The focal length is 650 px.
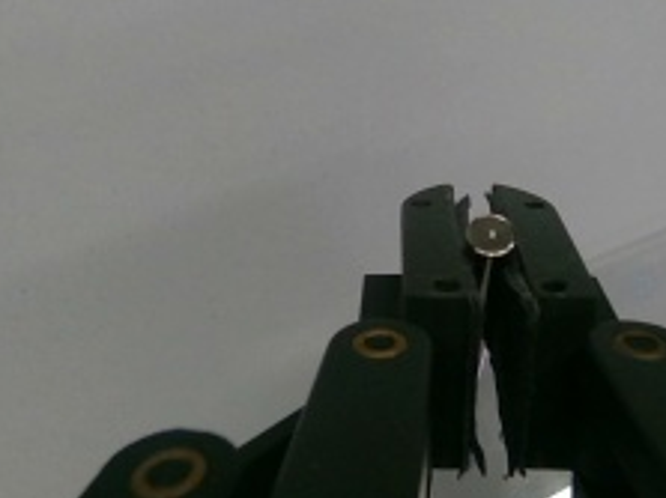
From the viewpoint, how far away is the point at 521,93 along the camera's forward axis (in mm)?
164

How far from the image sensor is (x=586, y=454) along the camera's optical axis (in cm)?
7.6

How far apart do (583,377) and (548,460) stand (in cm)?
1.3

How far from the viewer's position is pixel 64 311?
147 millimetres

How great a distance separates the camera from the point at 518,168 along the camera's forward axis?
0.512ft

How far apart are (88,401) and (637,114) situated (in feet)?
0.480

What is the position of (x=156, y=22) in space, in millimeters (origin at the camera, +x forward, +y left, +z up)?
(175, 46, 61)

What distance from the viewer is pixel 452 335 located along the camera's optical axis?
3.16 inches

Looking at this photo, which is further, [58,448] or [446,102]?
[446,102]

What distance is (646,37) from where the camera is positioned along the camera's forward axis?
16.9cm

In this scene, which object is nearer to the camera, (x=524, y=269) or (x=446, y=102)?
(x=524, y=269)

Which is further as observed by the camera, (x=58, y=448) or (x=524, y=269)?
(x=58, y=448)

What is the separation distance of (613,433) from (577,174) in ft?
0.336

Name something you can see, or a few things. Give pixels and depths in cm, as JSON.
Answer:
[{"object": "pin", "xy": [491, 240], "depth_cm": 8.9}]

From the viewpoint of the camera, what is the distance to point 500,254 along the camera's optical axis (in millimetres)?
87

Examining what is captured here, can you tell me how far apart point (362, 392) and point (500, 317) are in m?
0.030

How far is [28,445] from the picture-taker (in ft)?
0.451

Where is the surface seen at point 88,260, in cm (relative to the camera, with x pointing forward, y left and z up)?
(15.1, 5.4, -0.2)
